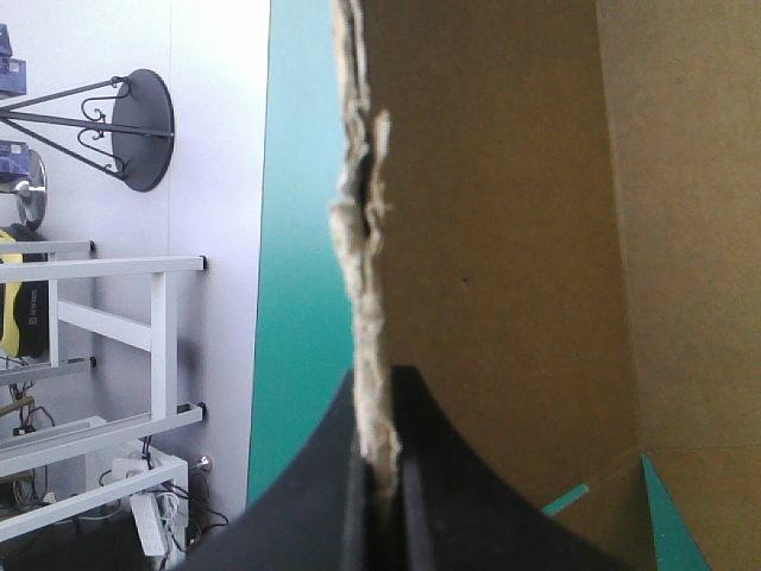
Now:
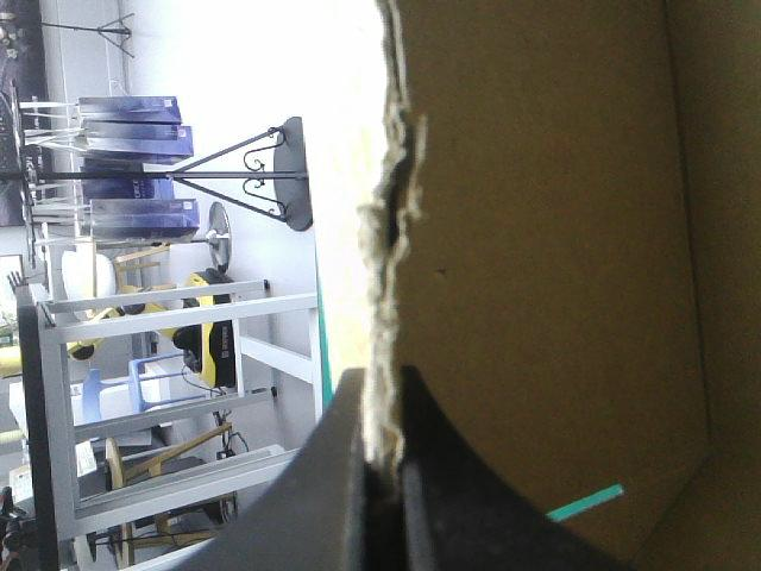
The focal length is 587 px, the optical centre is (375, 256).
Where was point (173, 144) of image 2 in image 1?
[1, 78]
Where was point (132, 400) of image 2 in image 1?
out of view
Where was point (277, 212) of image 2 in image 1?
[114, 168]
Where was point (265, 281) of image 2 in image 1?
[91, 242]
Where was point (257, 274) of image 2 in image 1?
[79, 233]
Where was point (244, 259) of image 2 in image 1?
[62, 217]
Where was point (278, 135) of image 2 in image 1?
[123, 85]
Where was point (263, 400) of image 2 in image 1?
[79, 370]
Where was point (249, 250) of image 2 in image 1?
[69, 207]
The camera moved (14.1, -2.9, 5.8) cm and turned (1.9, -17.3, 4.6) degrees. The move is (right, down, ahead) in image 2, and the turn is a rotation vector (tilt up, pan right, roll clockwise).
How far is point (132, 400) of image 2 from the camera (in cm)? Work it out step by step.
Match in image 1: out of view, so can't triangulate
Depth ≈ 470.1 cm
